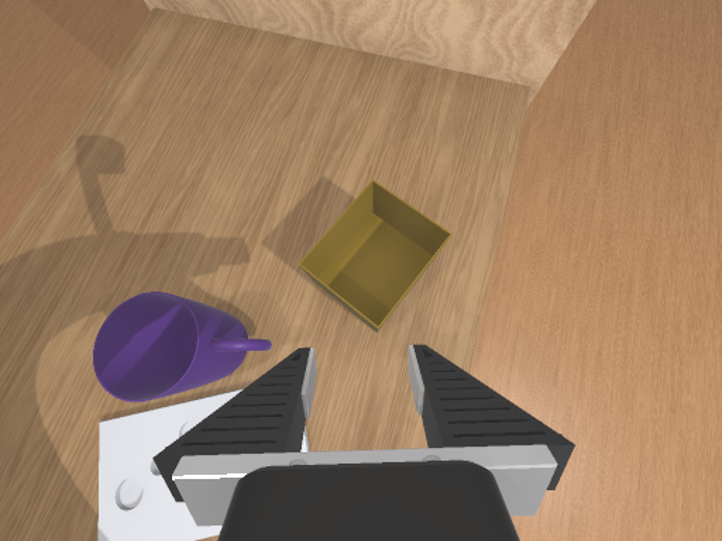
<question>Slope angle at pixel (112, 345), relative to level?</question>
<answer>about 90°</answer>
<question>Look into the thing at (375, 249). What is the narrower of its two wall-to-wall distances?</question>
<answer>about 3.4 inches</answer>
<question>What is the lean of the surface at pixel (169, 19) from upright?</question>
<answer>about 89°</answer>
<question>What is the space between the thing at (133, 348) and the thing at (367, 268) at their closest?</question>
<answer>about 2.7 inches</answer>
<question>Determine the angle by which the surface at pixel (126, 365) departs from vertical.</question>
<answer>about 1°</answer>
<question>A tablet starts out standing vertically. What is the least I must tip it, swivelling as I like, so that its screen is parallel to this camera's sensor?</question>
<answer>about 75°</answer>
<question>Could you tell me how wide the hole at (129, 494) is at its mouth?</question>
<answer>about 1.0 inches</answer>
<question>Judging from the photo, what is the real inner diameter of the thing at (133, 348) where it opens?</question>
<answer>about 3.0 inches</answer>
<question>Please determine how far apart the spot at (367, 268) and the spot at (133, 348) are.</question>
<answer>about 8.9 inches</answer>
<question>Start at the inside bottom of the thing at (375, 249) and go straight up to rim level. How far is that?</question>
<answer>about 2.6 inches</answer>
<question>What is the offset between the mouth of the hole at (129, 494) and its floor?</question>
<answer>about 0.2 inches</answer>
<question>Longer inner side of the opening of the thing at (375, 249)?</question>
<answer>about 4.1 inches</answer>
